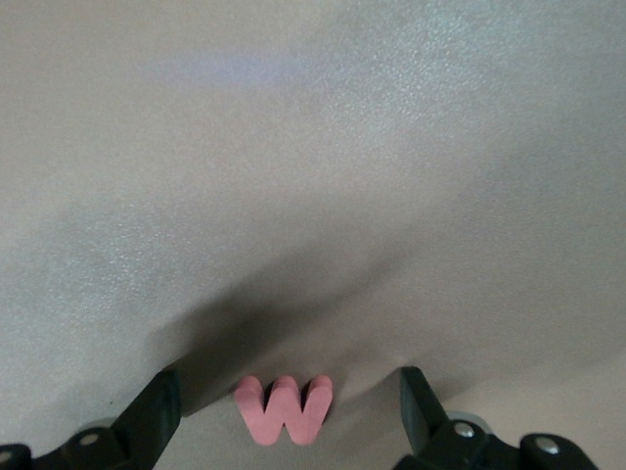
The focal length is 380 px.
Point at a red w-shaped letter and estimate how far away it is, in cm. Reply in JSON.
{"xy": [284, 410], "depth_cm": 13.8}
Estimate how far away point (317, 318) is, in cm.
14.0
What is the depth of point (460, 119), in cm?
12.8
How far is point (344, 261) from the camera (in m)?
0.137
